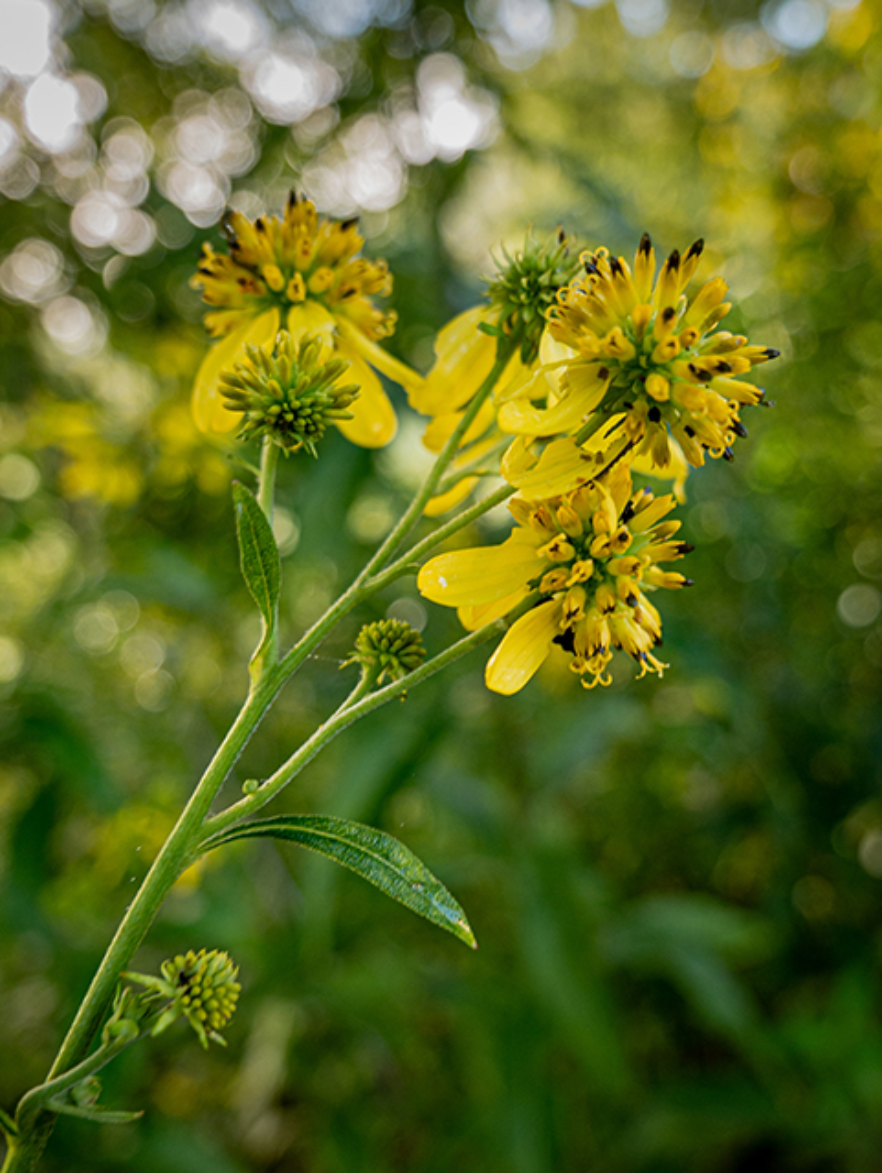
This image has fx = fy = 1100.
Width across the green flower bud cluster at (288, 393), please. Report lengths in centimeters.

I'd put it at 2.2 cm.

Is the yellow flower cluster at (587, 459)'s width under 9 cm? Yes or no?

yes

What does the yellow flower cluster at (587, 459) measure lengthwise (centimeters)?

Roughly 7.5 cm.

